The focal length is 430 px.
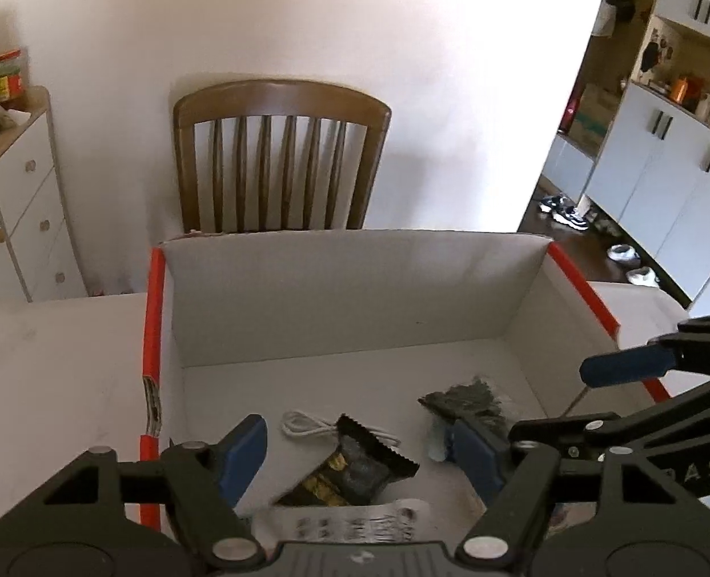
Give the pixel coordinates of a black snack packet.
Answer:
(349, 469)

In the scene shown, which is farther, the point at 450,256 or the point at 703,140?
the point at 703,140

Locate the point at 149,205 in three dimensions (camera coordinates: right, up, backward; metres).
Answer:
(-0.448, 0.188, -0.845)

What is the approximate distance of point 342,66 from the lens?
76.1 centimetres

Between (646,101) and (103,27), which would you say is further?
(646,101)

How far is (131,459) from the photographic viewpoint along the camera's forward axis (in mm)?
232

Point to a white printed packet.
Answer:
[347, 527]

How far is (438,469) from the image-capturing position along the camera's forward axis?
0.266 m

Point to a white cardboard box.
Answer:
(337, 294)

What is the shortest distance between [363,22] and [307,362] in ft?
2.275

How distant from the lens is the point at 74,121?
26.94 inches

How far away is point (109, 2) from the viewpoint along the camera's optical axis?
55.7cm

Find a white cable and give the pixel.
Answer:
[307, 424]

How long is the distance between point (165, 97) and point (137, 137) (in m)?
0.104

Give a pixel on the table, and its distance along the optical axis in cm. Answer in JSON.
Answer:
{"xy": [21, 373], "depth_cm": 25.5}

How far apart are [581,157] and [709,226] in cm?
74.5

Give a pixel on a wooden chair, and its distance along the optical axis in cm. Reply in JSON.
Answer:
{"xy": [280, 152], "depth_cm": 85.4}

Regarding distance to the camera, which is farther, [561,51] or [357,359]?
[561,51]

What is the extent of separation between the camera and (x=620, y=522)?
54 mm

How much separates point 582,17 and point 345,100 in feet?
1.886

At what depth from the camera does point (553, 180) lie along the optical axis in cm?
203.8

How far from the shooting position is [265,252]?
266mm

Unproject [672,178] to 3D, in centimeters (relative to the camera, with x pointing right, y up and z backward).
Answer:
(150.4, 56.3, -157.7)
